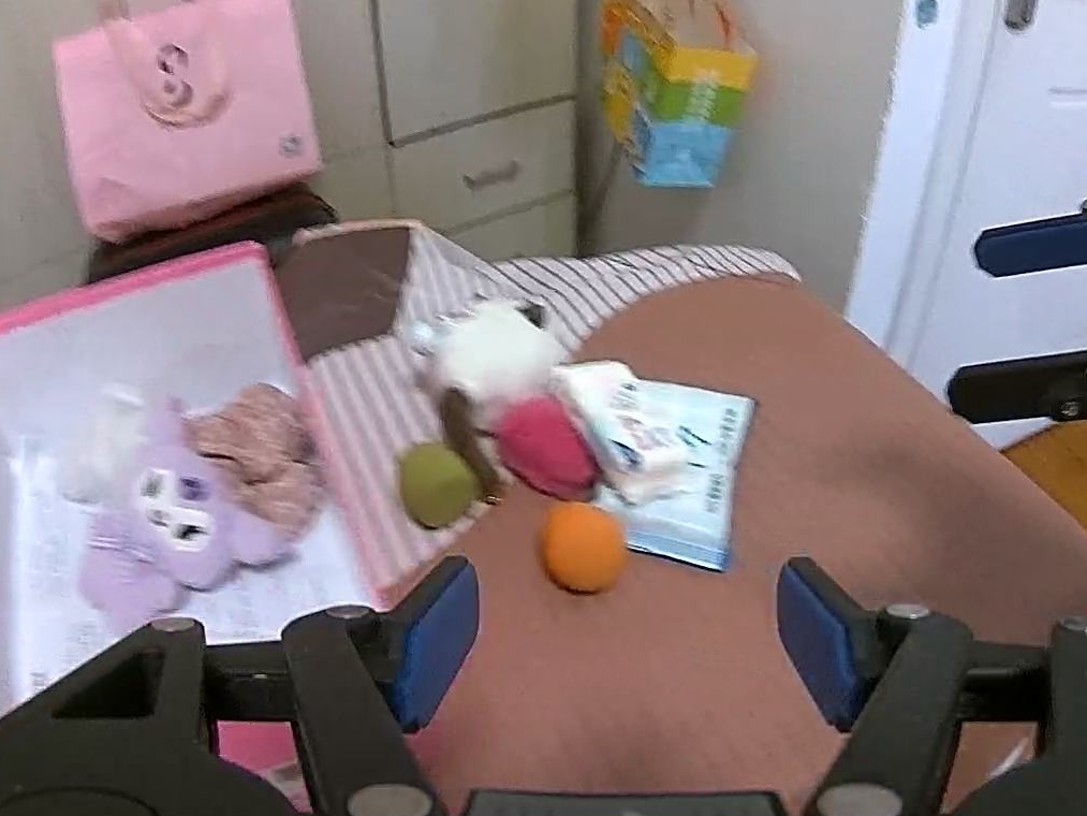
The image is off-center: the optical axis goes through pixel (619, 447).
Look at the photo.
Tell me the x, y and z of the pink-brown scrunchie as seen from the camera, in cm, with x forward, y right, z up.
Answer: (39.9, -19.1, -2.5)
